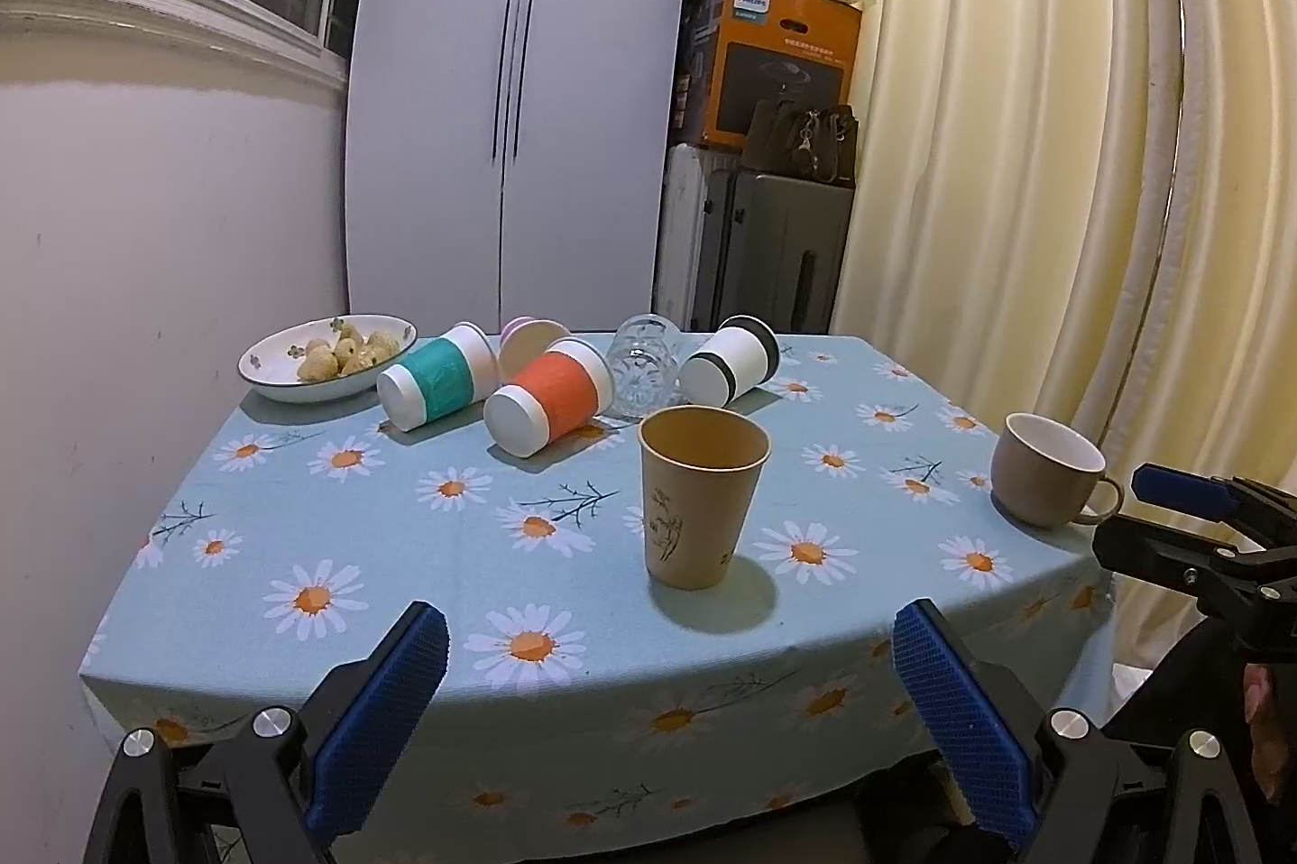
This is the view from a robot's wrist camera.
For the light-blue daisy-print cloth near (x=603, y=710) to reach the location of the brown paper cup near (x=678, y=494), what distances along the camera's left/right, up/down and forward/back are needed? Report lengths in mm. Positive means right and down and forward.
(37, -108, 19)
Is the brown paper cup under 100 mm wide? Answer yes or no.
yes
